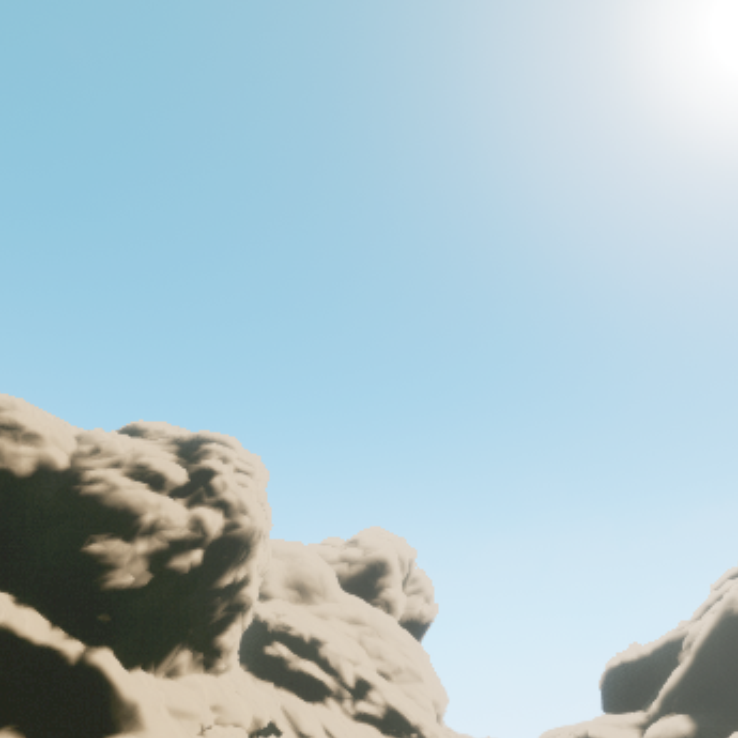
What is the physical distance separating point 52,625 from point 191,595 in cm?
789

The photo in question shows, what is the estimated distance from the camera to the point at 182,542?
38347 mm

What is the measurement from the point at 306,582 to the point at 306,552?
5.79 m

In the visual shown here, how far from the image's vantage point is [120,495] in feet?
127

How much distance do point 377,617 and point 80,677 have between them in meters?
41.3

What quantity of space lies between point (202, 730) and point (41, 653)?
8.68m

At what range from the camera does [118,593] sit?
3454cm

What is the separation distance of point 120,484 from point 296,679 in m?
26.9

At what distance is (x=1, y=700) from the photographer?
29069 mm

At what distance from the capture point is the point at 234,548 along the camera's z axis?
40.4 m

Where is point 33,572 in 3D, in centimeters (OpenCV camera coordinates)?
(-1692, 1063, 3467)

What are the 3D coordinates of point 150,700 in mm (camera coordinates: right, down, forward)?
(-10490, 16186, 31555)

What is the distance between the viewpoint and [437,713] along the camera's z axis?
6269 centimetres

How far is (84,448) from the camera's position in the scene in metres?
43.4

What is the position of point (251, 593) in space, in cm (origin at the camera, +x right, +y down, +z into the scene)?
(-718, 1415, 4098)

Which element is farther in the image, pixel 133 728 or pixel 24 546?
pixel 24 546

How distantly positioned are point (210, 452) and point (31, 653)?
1764 centimetres

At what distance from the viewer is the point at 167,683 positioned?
112ft

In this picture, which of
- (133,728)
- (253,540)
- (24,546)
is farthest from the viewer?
(253,540)

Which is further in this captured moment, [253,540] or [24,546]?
[253,540]

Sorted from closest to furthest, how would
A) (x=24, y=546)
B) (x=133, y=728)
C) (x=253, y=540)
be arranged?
(x=133, y=728) → (x=24, y=546) → (x=253, y=540)

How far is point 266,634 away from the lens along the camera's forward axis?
60658 millimetres
